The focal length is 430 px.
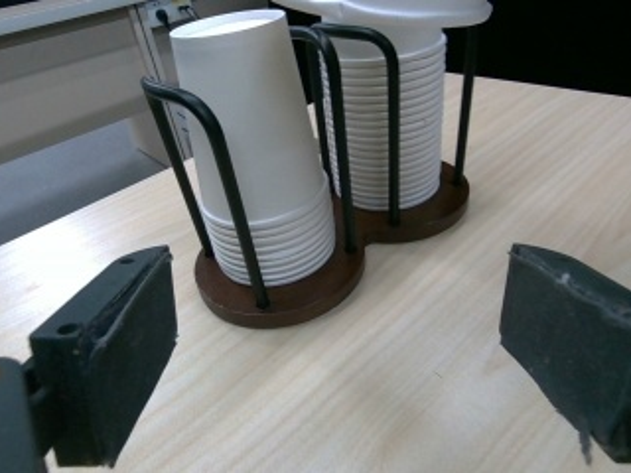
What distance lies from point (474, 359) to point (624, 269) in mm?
110

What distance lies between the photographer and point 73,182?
1821 millimetres

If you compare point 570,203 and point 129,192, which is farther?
point 129,192

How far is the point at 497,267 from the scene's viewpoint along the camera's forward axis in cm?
25.1

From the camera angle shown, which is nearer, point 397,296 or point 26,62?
point 397,296

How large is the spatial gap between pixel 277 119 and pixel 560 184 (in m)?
0.227

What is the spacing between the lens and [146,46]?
1.448 meters

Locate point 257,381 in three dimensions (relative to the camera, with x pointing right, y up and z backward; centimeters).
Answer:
(-2.8, -7.0, -20.7)

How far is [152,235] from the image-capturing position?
323 mm

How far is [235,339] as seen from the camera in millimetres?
229

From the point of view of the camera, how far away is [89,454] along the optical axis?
0.218 feet

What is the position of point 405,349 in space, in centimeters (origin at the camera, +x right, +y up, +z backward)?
(4.4, -5.6, -21.2)

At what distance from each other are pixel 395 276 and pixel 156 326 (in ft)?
0.613

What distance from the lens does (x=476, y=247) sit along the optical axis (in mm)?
268

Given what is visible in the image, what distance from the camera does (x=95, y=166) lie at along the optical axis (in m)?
1.925

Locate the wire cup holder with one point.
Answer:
(282, 290)

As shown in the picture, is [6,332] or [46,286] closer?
[6,332]

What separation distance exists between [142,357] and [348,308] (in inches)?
6.61
